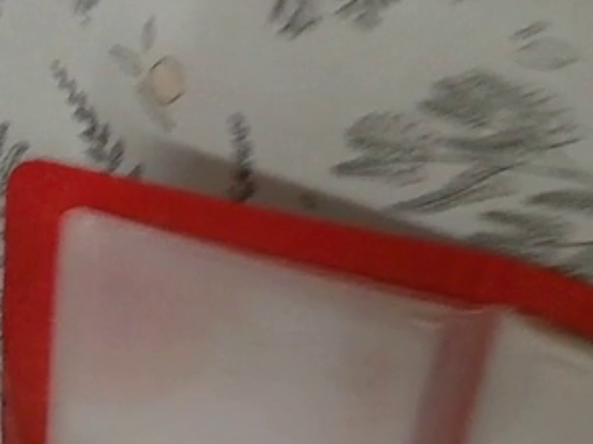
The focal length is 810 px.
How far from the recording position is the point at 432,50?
0.367ft

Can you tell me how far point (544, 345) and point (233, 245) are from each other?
0.138 ft

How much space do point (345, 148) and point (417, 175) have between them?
0.039 feet

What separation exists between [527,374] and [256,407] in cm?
3.9

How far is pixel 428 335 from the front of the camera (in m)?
0.11

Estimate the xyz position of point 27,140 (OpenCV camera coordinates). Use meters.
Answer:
(-0.054, -0.017, 0.159)

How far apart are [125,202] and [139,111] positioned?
0.085 ft

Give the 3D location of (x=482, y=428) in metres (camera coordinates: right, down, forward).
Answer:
(0.024, 0.027, 0.108)

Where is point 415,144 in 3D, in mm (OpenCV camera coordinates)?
(16, -11, 115)

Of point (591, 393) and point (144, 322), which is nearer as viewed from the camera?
point (591, 393)

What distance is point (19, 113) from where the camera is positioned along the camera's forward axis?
15.9cm

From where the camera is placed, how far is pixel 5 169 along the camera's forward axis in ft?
0.54

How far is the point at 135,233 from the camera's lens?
120mm

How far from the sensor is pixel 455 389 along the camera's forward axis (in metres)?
0.11

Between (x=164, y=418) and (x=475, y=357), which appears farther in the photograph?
(x=164, y=418)

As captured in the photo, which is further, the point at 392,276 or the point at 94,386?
the point at 94,386

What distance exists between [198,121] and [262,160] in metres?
0.01

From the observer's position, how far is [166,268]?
11.9 cm

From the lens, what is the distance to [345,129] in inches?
4.75

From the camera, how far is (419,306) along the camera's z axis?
0.350ft
